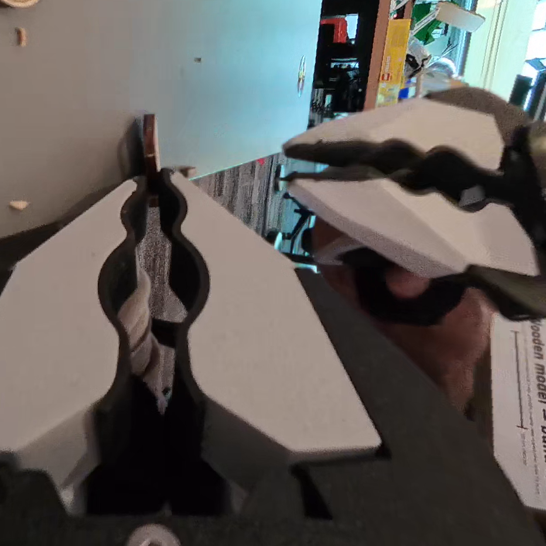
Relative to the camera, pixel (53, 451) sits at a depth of 6 centimetres.
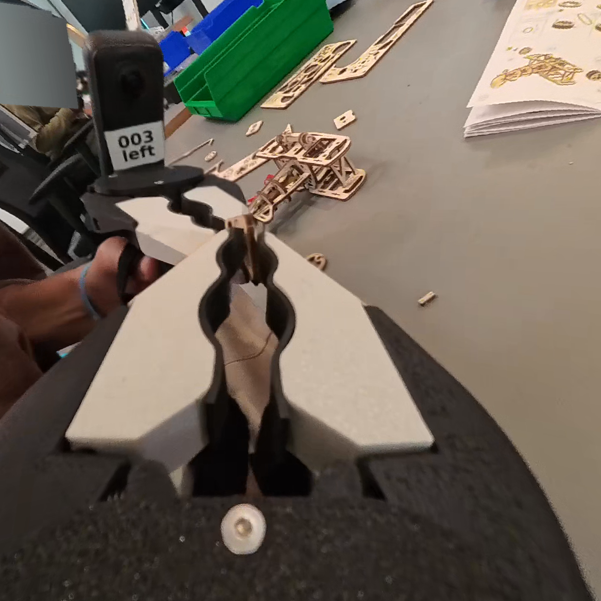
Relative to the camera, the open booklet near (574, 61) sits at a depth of 29 centimetres.
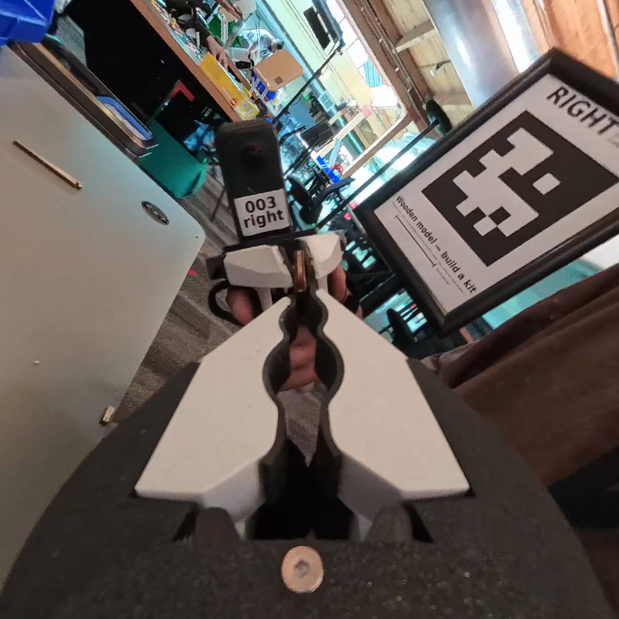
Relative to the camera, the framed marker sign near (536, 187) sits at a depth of 41 centimetres.
